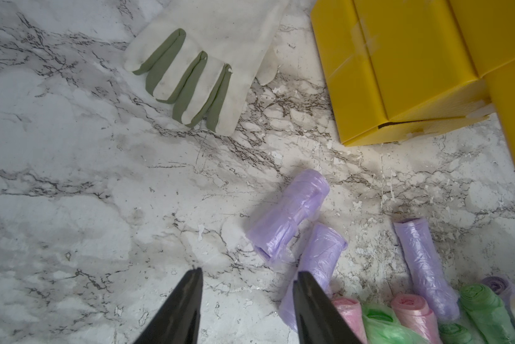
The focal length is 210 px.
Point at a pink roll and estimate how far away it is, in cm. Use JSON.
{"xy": [415, 314], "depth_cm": 22.8}
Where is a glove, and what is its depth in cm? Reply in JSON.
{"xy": [200, 49], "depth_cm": 25.8}
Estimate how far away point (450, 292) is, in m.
0.241
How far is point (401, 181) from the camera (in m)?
0.301
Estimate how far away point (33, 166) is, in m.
0.196
